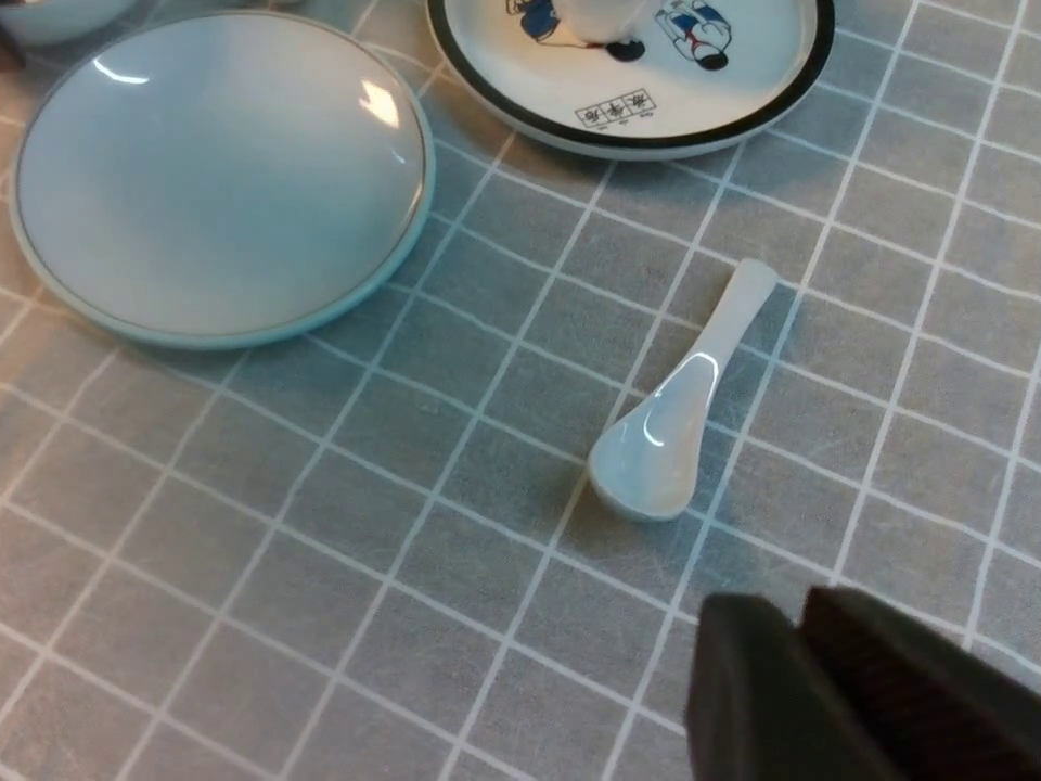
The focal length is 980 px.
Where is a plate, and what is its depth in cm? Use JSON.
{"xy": [227, 164], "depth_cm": 44.0}
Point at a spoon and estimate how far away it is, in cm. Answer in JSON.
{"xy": [641, 464], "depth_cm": 36.1}
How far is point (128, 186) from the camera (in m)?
0.433
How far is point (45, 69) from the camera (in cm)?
47.5
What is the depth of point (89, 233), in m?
0.417
